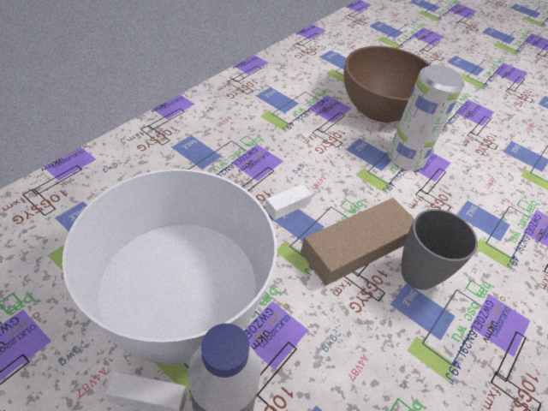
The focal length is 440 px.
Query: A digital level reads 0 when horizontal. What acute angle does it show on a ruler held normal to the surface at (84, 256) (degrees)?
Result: 9
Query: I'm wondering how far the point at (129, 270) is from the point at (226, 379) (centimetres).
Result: 22
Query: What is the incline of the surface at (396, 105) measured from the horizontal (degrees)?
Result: 83
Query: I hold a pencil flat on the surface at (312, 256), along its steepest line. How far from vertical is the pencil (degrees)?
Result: 1
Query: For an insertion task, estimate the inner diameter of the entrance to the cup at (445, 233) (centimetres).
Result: 6
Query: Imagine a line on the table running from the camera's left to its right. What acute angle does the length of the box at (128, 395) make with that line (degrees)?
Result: 9
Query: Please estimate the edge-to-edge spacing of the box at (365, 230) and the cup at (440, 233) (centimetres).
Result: 1
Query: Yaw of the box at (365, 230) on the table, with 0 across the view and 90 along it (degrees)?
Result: 31
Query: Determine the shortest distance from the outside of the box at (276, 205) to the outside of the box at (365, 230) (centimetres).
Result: 5
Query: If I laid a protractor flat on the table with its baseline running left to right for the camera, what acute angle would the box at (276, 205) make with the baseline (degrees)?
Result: 34
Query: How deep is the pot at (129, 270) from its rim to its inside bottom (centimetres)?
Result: 8
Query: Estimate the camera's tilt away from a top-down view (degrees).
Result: 41
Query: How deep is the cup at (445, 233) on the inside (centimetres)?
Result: 7
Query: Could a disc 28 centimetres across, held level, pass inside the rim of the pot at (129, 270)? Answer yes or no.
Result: No
